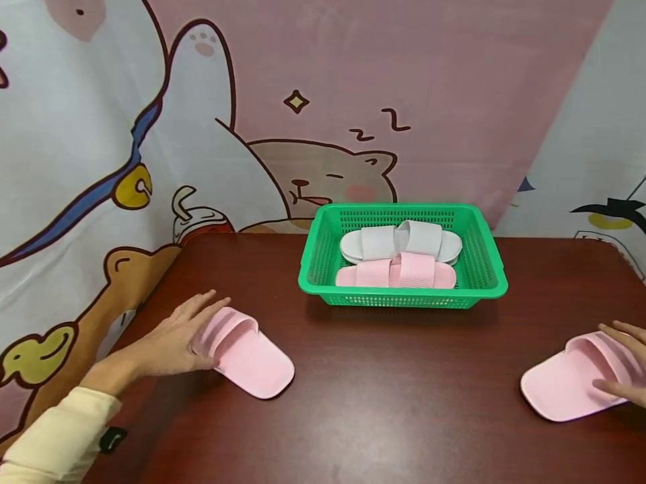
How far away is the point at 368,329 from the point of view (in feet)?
1.875

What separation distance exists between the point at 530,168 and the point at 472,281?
263 mm

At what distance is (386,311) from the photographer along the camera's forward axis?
0.593 m

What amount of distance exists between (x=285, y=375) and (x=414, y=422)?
0.693ft

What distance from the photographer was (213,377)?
0.551 meters

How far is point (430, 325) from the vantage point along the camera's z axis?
1.842ft

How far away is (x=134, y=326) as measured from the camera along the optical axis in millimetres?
656

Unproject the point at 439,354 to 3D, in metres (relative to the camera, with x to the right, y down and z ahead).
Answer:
(0.198, 0.212, 0.518)

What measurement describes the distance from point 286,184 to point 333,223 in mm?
136

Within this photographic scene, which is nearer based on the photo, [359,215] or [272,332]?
[272,332]

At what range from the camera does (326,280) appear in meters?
0.640

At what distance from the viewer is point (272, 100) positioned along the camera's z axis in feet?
1.752

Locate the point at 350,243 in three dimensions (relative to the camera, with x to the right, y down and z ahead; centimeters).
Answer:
(6.1, 0.3, 68.1)

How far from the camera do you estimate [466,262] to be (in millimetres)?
625

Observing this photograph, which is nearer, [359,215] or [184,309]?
[184,309]

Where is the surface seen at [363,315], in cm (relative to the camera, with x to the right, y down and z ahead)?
(7.7, 15.5, 59.2)

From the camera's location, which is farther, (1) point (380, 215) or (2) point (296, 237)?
(2) point (296, 237)

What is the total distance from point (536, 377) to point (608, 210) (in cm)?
44.3

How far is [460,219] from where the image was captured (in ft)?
2.159

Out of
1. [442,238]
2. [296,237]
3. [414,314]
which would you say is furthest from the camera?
[296,237]

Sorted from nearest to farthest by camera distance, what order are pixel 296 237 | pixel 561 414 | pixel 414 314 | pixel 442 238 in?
pixel 561 414 → pixel 414 314 → pixel 442 238 → pixel 296 237

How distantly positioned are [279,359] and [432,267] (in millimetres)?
330

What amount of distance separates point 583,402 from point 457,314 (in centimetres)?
22.1
